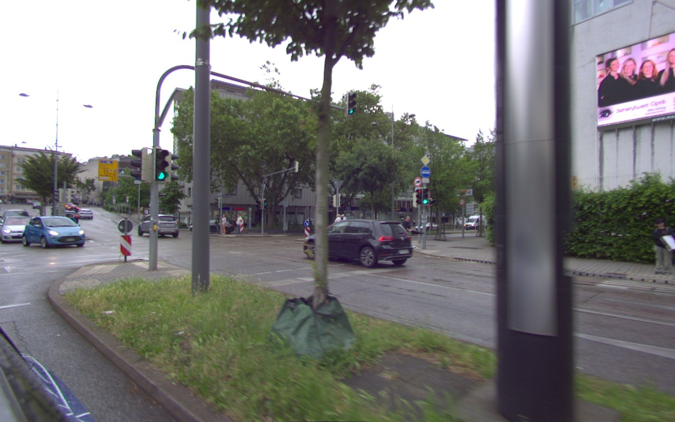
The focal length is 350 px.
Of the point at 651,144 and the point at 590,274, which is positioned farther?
the point at 651,144

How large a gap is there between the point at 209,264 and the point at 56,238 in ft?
33.5

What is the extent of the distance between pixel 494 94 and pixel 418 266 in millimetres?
9453

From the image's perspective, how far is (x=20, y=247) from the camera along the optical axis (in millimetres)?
17554

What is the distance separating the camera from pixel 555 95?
1961mm

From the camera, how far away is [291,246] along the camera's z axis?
735 inches

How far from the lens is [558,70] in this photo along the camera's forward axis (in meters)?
1.97

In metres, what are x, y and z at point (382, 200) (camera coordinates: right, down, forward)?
(7.76, -1.44, 54.25)

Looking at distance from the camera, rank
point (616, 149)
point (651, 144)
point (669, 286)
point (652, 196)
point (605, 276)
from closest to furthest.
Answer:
point (669, 286) < point (605, 276) < point (652, 196) < point (651, 144) < point (616, 149)

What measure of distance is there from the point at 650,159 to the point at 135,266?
31672mm

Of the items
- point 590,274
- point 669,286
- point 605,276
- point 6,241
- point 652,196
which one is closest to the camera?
point 669,286

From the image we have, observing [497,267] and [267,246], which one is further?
[267,246]

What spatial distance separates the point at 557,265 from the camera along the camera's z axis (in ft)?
39.3

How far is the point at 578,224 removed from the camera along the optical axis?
44.5ft

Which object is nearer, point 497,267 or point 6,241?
point 497,267

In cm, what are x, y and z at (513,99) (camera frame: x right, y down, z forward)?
(109, -65, 212)

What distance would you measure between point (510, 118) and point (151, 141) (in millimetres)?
9085

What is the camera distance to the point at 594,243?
43.2ft

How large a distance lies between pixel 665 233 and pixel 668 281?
1.58m

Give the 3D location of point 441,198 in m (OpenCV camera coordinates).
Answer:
(7.77, -0.76, 25.06)

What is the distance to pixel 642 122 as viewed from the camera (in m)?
24.5

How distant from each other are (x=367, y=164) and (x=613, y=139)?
18.3 meters

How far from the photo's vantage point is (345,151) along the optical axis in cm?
3539
